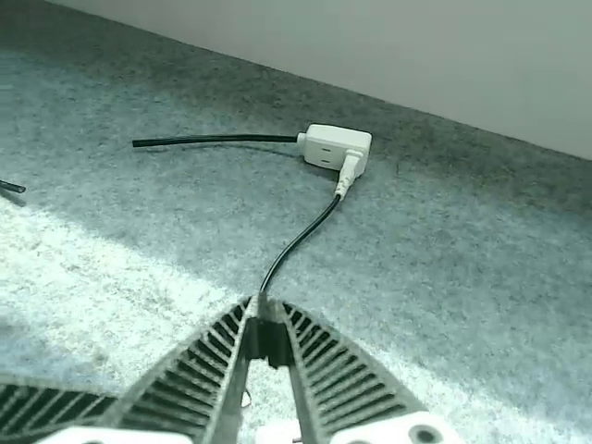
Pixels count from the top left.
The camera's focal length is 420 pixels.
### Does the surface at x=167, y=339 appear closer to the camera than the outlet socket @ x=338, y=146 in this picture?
yes

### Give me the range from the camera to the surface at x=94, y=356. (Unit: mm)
182 millimeters

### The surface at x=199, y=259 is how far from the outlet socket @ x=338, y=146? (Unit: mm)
111 millimeters

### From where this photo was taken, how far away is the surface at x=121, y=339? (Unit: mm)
187 millimeters

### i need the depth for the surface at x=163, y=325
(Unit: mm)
191 millimeters

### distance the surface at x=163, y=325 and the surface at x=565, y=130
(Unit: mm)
341 millimeters

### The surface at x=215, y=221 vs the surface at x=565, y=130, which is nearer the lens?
the surface at x=215, y=221

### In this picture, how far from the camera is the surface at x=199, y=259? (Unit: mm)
215 millimeters

